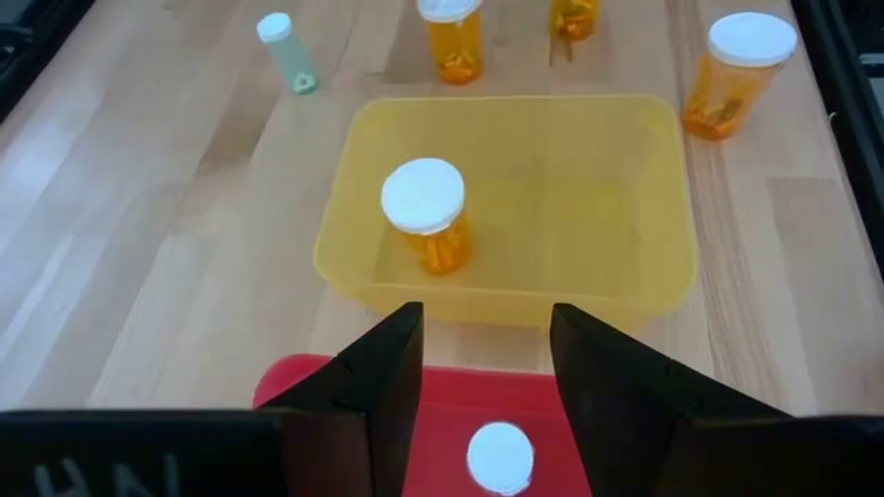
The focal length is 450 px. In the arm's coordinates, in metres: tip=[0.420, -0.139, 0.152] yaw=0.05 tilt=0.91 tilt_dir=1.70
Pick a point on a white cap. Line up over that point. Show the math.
White cap: at (753, 39)
Going straight down, the gripper lands at: (494, 414)
Offset right in the image ≈ 0.162 m
Offset up in the image ≈ 0.198 m
Image right, in the arm's axes = (cos(yaw), sin(yaw)) = (cos(0.05), sin(0.05)) = (0.999, 0.050)
Image up, in the arm's axes = (-sin(yaw), cos(yaw)) = (-0.050, 0.999)
Move = offset right × image right + offset up × image up = 0.162 × (0.999, 0.050) + 0.198 × (-0.050, 0.999) = (0.152, 0.206) m
Goal = tip + move = (0.420, -0.139) + (0.152, 0.206) = (0.572, 0.067) m
Length of the move = √(0.152² + 0.206²) = 0.256 m
Already lined up (within 0.02 m)? 0.256 ≥ 0.02, so no
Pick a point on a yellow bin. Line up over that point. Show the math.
Yellow bin: at (569, 160)
Going straight down, the gripper lands at: (494, 414)
Offset right in the image ≈ 0.059 m
Offset up in the image ≈ 0.168 m
Image right, in the arm's axes = (cos(yaw), sin(yaw)) = (cos(0.05), sin(0.05)) = (0.999, 0.050)
Image up, in the arm's axes = (-sin(yaw), cos(yaw)) = (-0.050, 0.999)
Move = offset right × image right + offset up × image up = 0.059 × (0.999, 0.050) + 0.168 × (-0.050, 0.999) = (0.051, 0.171) m
Goal = tip + move = (0.420, -0.139) + (0.051, 0.171) = (0.471, 0.032) m
Length of the move = √(0.051² + 0.171²) = 0.178 m
Already lined up (within 0.02 m)? 0.178 ≥ 0.02, so no
